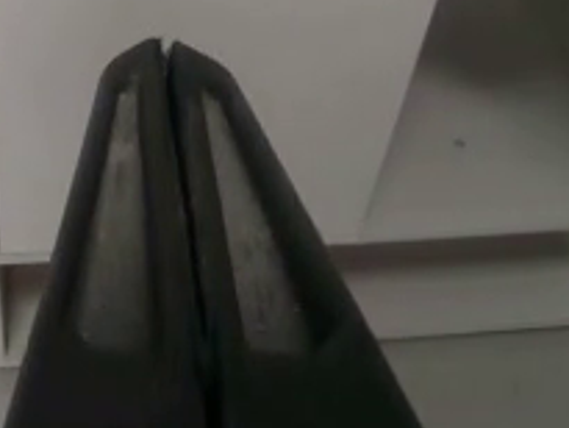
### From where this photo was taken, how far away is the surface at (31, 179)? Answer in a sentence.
The distance between the lens and the surface at (31, 179) is 494 millimeters.

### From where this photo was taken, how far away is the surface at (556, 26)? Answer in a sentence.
The distance between the lens and the surface at (556, 26) is 809 millimeters.

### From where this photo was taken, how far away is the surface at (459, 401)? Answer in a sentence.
The distance between the lens and the surface at (459, 401) is 733 millimeters.

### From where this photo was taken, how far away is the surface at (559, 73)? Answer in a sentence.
The distance between the lens and the surface at (559, 73) is 786 millimeters.

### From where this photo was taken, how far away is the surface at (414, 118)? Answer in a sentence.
The distance between the lens and the surface at (414, 118) is 721 millimeters.

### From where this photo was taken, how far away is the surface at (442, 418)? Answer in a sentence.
The distance between the lens and the surface at (442, 418) is 717 millimeters.

